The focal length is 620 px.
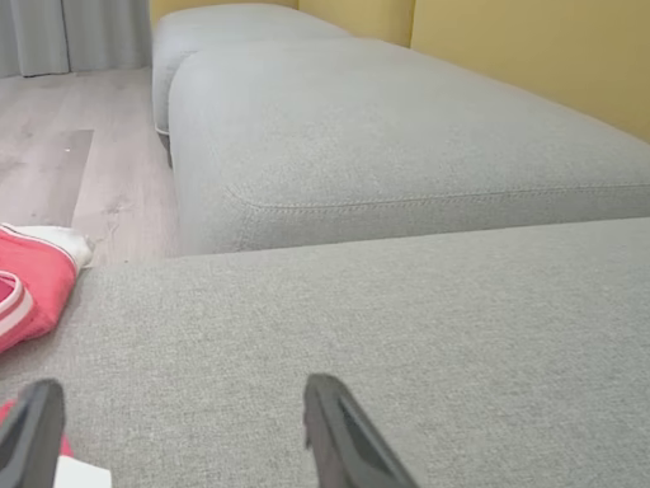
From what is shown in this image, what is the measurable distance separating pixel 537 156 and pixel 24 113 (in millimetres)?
2399

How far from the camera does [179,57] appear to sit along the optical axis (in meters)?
1.746

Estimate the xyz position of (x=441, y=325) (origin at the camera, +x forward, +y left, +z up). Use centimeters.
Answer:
(36.1, -6.2, -4.6)

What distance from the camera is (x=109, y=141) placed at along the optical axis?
85.42 inches

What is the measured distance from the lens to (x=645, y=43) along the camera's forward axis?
3.178ft

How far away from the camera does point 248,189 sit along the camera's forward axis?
717 mm

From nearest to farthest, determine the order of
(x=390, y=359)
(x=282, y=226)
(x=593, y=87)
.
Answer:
(x=390, y=359), (x=282, y=226), (x=593, y=87)

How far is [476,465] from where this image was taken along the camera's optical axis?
0.262m

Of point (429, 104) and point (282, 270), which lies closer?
point (282, 270)

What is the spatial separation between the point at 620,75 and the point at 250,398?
89.1cm

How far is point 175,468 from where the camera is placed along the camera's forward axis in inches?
9.67

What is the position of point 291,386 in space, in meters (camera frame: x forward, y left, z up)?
(0.301, 0.016, -0.069)

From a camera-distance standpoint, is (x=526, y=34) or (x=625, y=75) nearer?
(x=625, y=75)

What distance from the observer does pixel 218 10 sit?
2.534 metres

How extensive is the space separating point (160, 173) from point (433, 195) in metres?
1.300

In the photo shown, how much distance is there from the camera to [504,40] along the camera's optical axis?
1311 mm

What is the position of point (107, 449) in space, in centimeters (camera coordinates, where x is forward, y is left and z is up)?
(25.2, 9.3, -8.9)

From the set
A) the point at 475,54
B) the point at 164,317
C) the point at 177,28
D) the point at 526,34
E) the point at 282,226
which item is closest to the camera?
the point at 164,317

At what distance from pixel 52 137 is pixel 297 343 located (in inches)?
86.03

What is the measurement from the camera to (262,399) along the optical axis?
291mm

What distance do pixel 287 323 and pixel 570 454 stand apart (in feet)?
0.507

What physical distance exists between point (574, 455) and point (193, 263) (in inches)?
10.78

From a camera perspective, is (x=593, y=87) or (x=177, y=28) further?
(x=177, y=28)
